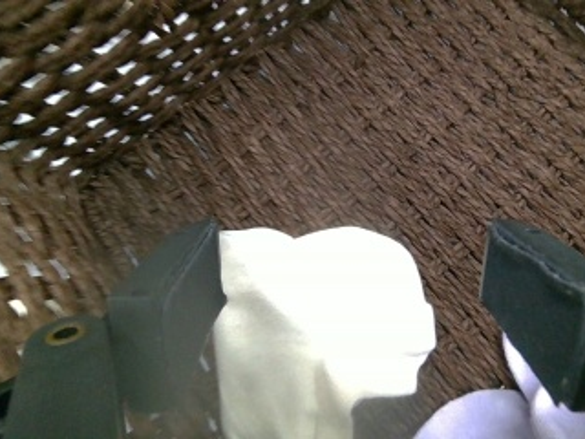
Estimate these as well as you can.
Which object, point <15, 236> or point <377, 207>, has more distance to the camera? point <377, 207>
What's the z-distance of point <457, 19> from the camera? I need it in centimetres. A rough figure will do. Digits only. 19
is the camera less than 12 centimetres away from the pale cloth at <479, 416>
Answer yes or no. no
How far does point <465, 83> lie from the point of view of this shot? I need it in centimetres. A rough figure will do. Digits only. 19
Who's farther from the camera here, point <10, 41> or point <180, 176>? point <180, 176>
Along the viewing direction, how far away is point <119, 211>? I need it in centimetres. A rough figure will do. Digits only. 19
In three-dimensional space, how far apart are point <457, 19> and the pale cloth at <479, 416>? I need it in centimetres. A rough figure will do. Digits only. 18
